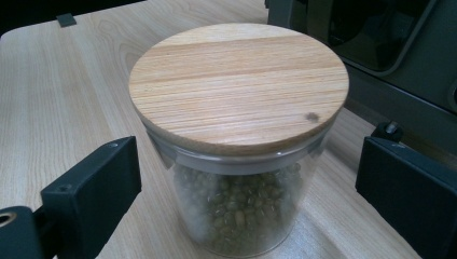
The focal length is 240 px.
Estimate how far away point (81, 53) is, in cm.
31.3
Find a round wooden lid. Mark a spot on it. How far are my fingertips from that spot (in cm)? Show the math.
Where the fingertips would meet: at (246, 147), depth ≈ 11.2 cm
Round wooden lid: at (238, 85), depth ≈ 8.4 cm
Ahead = object depth − fingertip depth = 8.4 − 11.2 = -2.8 cm
Right of the fingertips ≈ -0.5 cm
Down from the fingertips ≈ -2.4 cm
Total distance = √(ahead² + right² + down²) = √((-2.8)² + (-0.5)² + (-2.4)²) = 3.7 cm
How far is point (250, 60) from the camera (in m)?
0.10
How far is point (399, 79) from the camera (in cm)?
16.1
